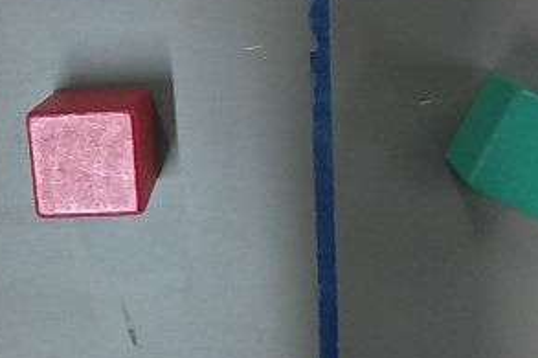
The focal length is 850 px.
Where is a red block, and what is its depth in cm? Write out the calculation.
Location: (92, 136)
Edge pixels: (32, 155), (157, 150)
Apparent size = sqrt((157 - 32)^2 + (155 - 150)^2) = 125 px
Physical size ≈ 5.9 cm
Depth = focal length * physical size / apparent size = 850 * 5.9 / 125 = 40.1 cm
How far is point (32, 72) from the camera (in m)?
0.419
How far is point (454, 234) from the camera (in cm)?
43.3
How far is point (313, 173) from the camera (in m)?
0.427
